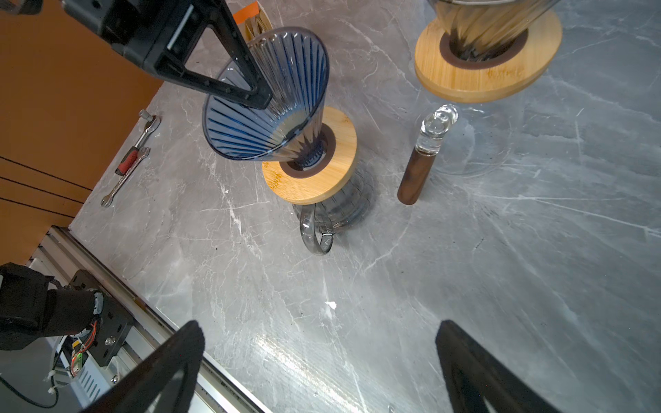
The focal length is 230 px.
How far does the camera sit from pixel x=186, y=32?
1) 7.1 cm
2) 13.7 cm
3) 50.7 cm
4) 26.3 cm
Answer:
2) 13.7 cm
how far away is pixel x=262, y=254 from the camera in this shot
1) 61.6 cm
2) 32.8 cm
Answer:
2) 32.8 cm
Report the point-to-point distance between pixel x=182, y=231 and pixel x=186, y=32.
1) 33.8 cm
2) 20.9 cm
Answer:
1) 33.8 cm
